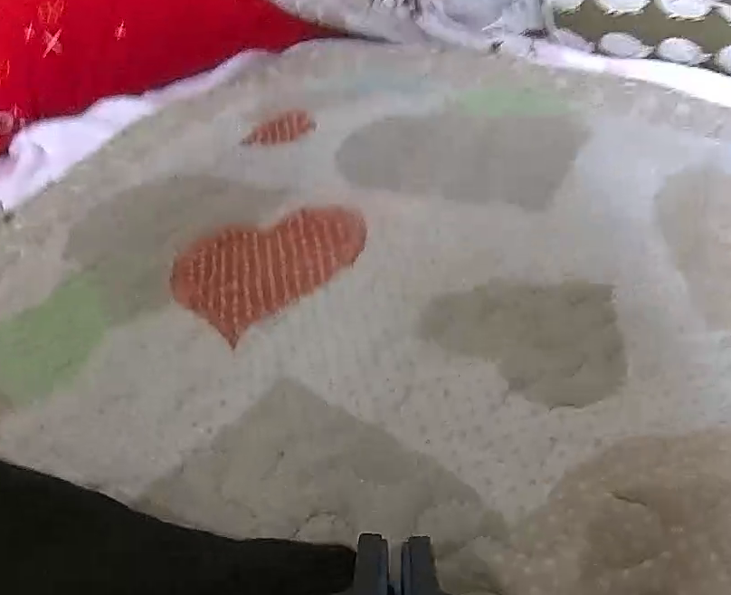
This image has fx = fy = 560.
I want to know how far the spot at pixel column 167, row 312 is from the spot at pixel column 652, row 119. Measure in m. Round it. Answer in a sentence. A straight line from the spot at pixel column 167, row 312 to the spot at pixel column 652, row 119 would be 0.30 m long.
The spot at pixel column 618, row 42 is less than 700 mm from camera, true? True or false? true
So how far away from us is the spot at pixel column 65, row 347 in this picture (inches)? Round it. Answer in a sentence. From where the picture was taken, the spot at pixel column 65, row 347 is about 9 in away.
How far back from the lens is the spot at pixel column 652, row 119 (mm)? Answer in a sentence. The spot at pixel column 652, row 119 has a depth from the camera of 308 mm.
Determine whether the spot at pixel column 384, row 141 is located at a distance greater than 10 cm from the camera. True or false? true
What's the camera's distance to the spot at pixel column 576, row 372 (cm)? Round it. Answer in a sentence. The distance from the camera to the spot at pixel column 576, row 372 is 16 cm.
